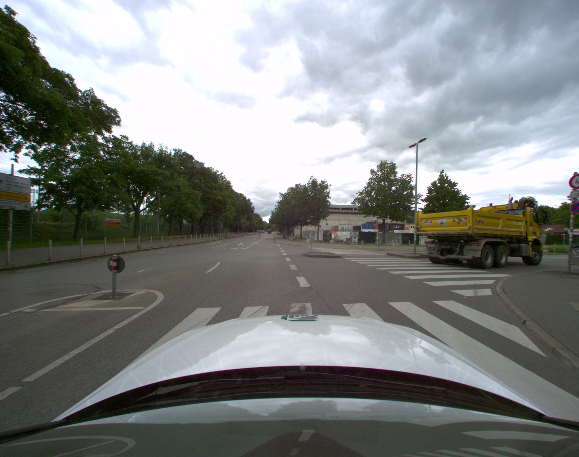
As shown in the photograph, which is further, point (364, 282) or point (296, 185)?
point (296, 185)

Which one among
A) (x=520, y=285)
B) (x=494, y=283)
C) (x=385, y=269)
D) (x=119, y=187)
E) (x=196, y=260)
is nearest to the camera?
(x=520, y=285)

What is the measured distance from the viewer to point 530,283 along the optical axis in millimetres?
6165

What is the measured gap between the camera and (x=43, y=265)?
9.77m

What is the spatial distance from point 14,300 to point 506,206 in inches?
788

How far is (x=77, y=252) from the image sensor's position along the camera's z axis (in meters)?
14.0

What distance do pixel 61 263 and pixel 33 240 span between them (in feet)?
37.0

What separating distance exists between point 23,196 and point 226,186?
117ft

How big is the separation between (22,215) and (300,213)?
98.1 feet

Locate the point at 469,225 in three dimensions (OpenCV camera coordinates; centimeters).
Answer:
(744, -12, 899)

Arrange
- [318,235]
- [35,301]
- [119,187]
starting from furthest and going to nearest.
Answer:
1. [318,235]
2. [119,187]
3. [35,301]

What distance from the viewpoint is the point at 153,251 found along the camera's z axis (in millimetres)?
16233

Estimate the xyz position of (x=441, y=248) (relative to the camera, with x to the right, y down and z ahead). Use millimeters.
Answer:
(7442, 958, 10703)

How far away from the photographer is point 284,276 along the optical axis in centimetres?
765

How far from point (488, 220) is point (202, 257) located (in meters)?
14.5

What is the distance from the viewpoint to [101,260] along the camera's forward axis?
11.8 meters

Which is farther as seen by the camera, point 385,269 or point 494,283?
point 385,269

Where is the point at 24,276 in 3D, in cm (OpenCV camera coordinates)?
(-871, 156, 767)

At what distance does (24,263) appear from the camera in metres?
9.64

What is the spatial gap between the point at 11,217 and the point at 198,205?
65.3 ft

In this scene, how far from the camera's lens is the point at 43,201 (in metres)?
18.0

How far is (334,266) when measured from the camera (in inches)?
390
